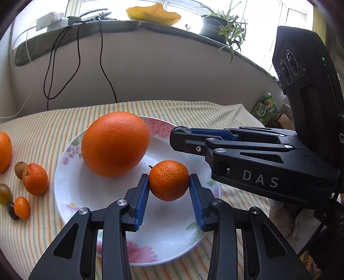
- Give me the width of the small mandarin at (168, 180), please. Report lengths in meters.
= 0.035
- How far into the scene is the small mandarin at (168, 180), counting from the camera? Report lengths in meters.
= 0.102
